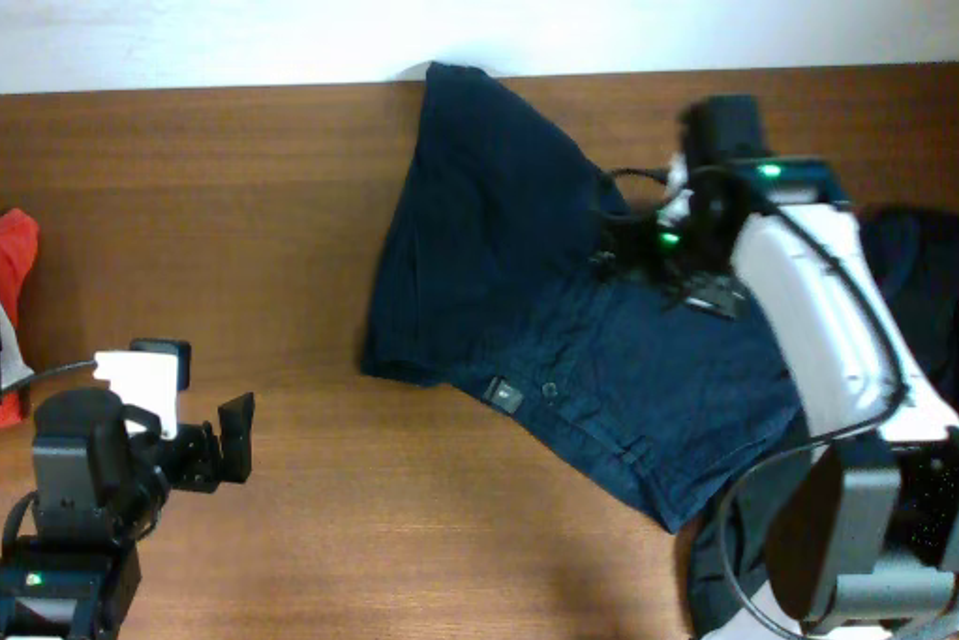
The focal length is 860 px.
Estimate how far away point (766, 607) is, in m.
0.576
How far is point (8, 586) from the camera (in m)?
0.535
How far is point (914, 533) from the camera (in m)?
0.483
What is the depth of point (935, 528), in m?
0.485
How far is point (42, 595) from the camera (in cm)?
53.1
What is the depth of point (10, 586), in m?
0.535
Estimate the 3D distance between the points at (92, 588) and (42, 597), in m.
0.031
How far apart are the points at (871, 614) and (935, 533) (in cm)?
5.8
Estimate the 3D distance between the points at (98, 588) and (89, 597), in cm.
0.8
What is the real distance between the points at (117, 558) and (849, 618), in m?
0.450
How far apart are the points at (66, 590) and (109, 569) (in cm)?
3.0
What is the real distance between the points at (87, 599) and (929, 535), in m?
0.496
